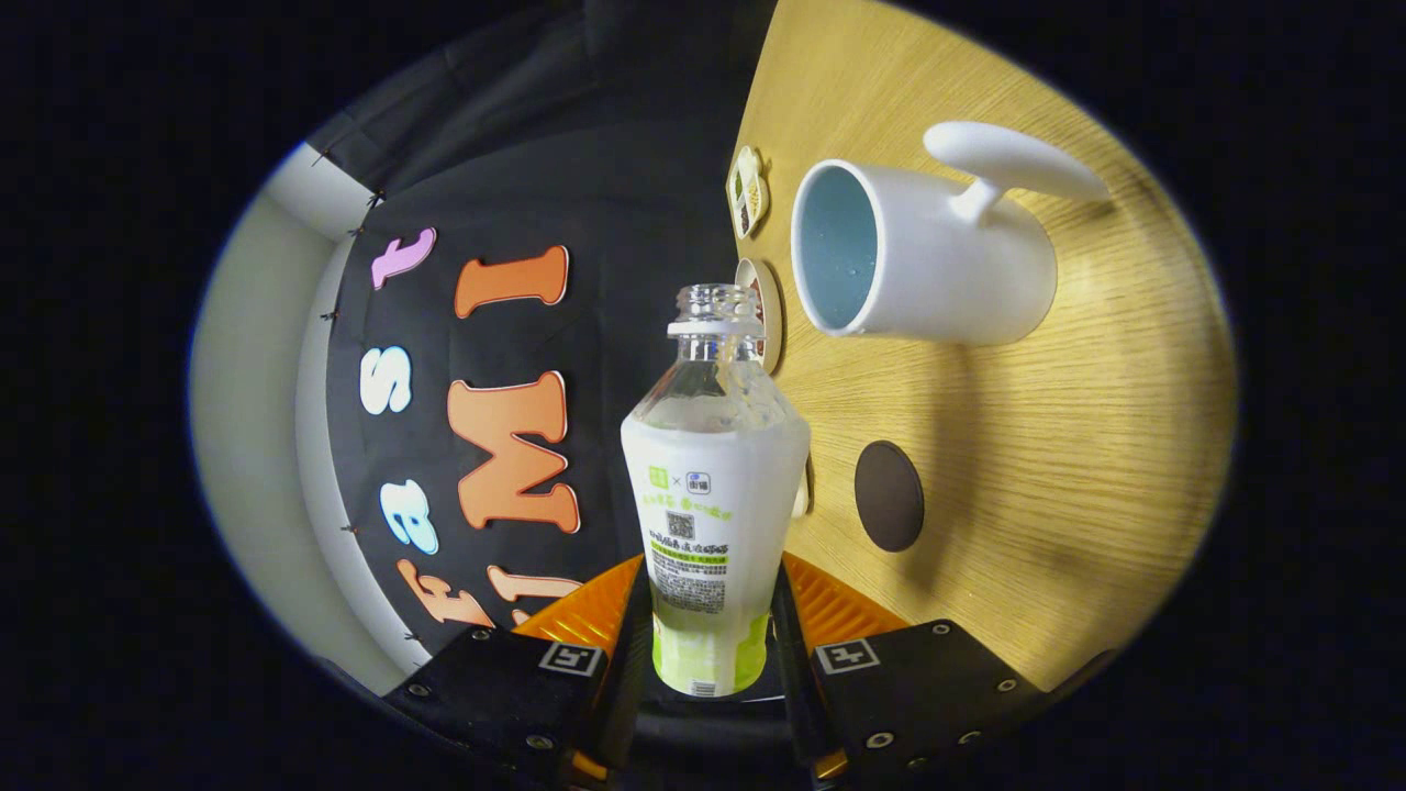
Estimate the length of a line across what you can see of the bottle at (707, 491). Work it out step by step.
Actual size ≈ 5.2 cm
Edges: (636, 502), (806, 476)
Size in the image = √((806 - 636)² + (502 - 476)²) = 172 px
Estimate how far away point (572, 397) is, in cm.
67.0
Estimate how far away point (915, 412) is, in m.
0.228
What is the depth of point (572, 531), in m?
0.655
